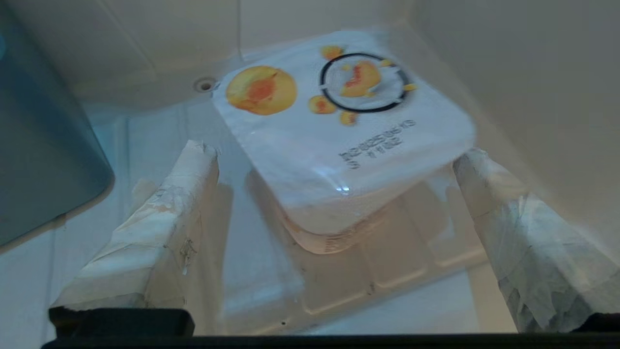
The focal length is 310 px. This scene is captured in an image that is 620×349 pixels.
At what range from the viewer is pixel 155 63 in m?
0.184

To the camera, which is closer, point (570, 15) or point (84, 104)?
point (570, 15)

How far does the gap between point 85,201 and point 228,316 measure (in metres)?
0.085

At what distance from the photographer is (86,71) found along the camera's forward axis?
17.9 cm

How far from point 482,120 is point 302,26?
116mm

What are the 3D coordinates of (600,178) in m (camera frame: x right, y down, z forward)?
(0.111, 0.001, 0.120)

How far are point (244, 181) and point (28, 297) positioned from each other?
0.098 meters

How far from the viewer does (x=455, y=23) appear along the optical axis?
16.8 cm

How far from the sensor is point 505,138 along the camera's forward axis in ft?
0.520

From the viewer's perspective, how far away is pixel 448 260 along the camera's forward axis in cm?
12.7

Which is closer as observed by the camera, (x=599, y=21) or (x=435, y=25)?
(x=599, y=21)

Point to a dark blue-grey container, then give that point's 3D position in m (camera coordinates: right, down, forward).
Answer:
(44, 146), at (-0.097, -0.011, 0.115)

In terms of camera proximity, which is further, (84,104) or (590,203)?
(84,104)

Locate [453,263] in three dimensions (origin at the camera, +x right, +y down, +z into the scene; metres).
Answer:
(0.057, 0.035, 0.126)

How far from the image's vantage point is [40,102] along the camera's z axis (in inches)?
4.33

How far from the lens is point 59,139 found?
0.120 meters

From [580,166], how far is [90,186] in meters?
0.208

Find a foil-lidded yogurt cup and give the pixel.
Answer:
(339, 126)

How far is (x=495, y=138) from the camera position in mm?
161
